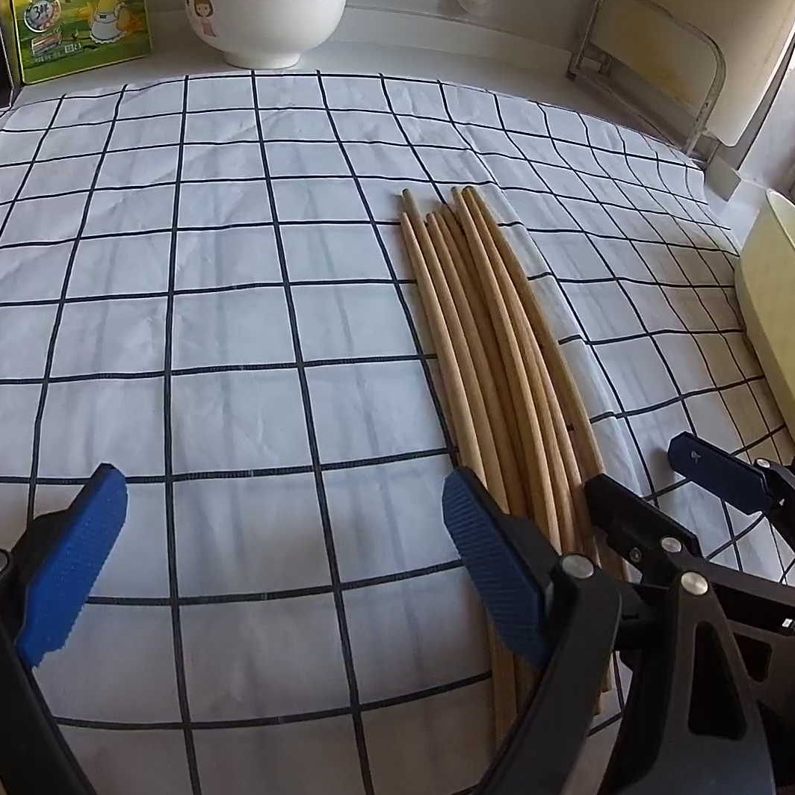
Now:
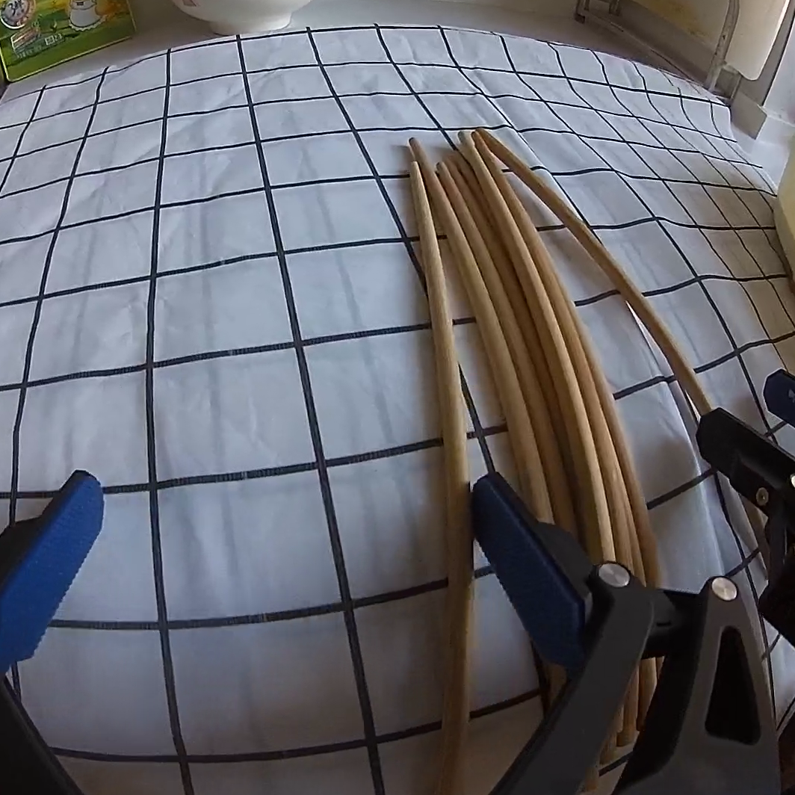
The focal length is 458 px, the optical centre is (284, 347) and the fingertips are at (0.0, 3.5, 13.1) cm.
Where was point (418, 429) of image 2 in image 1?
[400, 444]
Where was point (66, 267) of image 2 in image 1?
[88, 276]
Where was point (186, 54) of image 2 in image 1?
[203, 83]
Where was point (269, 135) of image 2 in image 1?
[278, 173]
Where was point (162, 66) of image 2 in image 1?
[179, 92]
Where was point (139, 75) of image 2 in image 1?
[157, 98]
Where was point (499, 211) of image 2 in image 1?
[480, 261]
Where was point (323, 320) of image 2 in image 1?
[323, 346]
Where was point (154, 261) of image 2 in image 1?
[171, 279]
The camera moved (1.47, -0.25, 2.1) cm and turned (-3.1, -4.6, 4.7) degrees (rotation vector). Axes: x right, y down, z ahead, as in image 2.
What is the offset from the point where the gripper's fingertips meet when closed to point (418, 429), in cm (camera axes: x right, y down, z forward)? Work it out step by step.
Same point in image 1: (400, 444)
Lens distortion: small
Corrected for the turn = (400, 444) rotated by (3.1, 4.6, -4.7) degrees = (445, 409)
Shift in x = 445 − 418 = 27 px
Pixels from centre = 445 − 284 = 161 px
Depth = (focal length × move right − pixels from centre × move ahead) ÷ shift = (458 × 1.47 − 161 × 2.1) ÷ 27 = (673.26 − 338.1) ÷ 27 = 335.16 ÷ 27 = 12.4 cm
Right of the camera ≈ 3.8 cm
Down from the camera ≈ 2.3 cm
From the fingertips = (right, down, depth) − fingertips = (3.8, 2.3, 12.4) − (0.0, 3.5, 13.1) = (3.8, -1.2, -0.7) cm
Between the fingers? maybe
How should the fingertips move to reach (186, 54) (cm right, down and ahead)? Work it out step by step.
Same point in image 1: (203, 83)
Lens distortion: too large to triangulate
Estimated depth ≈ 24.8 cm
Right of the camera ≈ -6.4 cm
Down from the camera ≈ -19.0 cm
From the fingertips = (right, down, depth) − fingertips = (-6.4, -19.0, 24.8) − (0.0, 3.5, 13.1) = (-6.4, -22.5, 11.7) cm
Between the fingers? no
